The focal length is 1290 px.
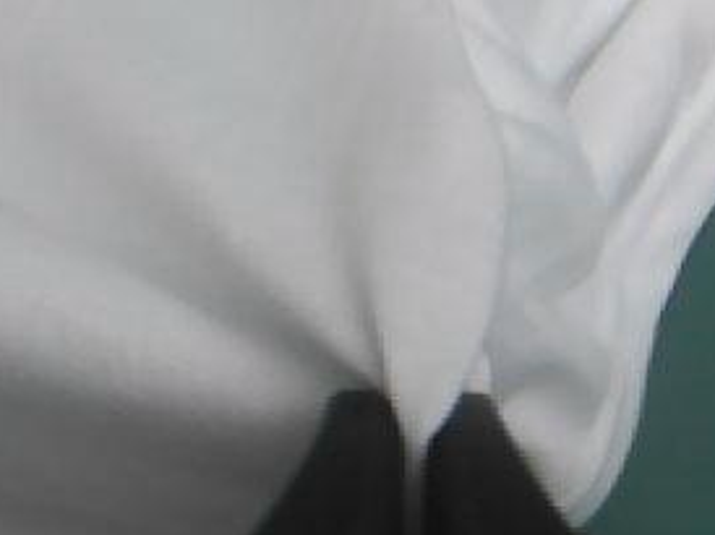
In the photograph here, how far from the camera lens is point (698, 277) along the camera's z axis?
27.3 centimetres

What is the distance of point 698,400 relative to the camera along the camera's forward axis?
0.892ft

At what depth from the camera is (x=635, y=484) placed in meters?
0.27

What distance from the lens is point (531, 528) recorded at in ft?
0.31

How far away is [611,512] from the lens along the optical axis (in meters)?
0.27

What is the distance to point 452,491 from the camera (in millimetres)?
100

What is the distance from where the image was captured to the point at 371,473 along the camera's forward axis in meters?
0.10
